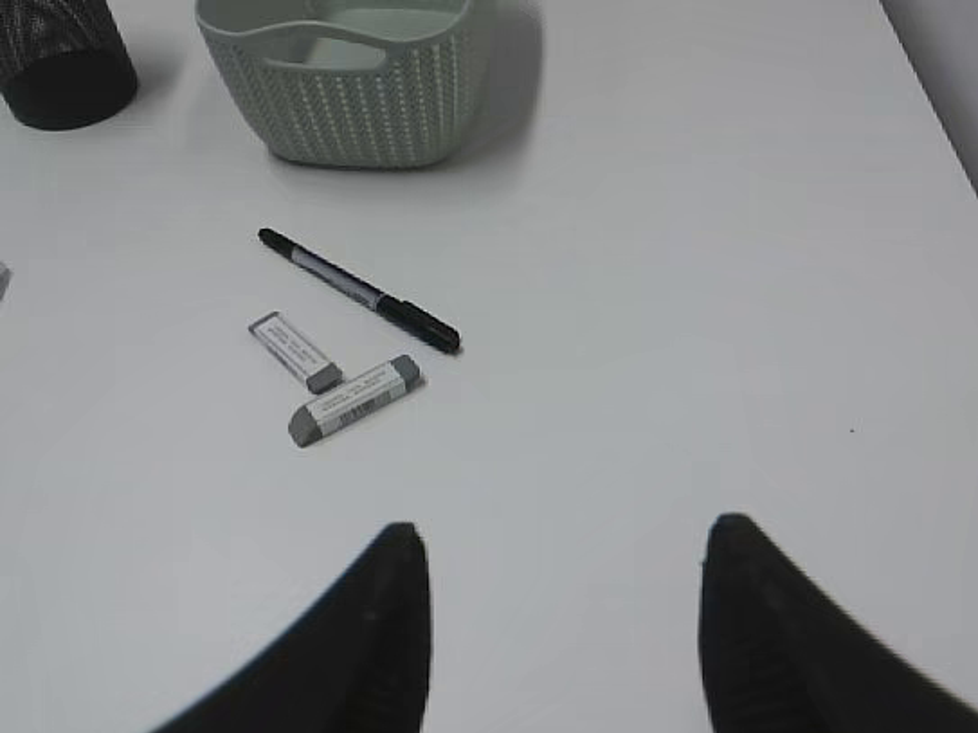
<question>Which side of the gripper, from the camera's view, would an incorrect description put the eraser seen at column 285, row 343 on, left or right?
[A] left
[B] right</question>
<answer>[B] right</answer>
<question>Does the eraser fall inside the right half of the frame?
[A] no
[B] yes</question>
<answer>[A] no</answer>
